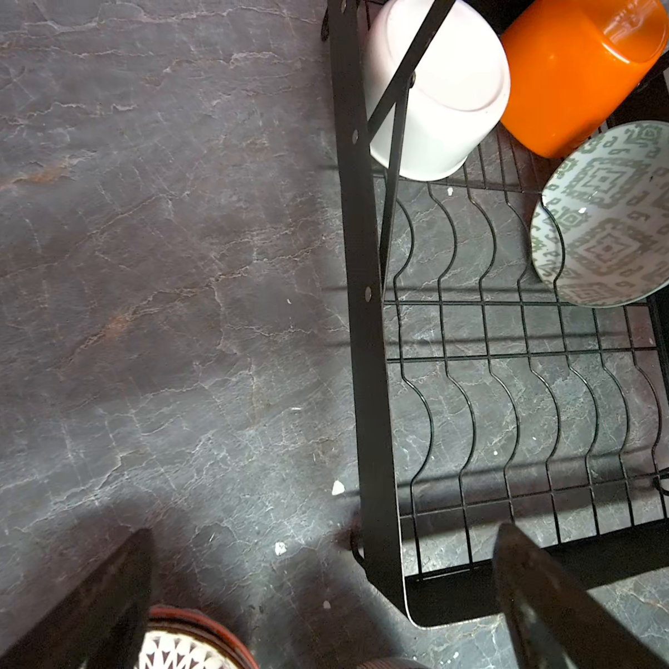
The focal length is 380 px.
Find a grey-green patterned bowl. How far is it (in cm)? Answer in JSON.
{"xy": [632, 193], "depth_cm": 29.2}
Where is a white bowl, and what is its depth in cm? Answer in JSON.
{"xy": [457, 101], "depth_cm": 23.6}
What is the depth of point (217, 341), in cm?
24.5
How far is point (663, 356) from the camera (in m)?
0.31
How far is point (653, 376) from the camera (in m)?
0.34
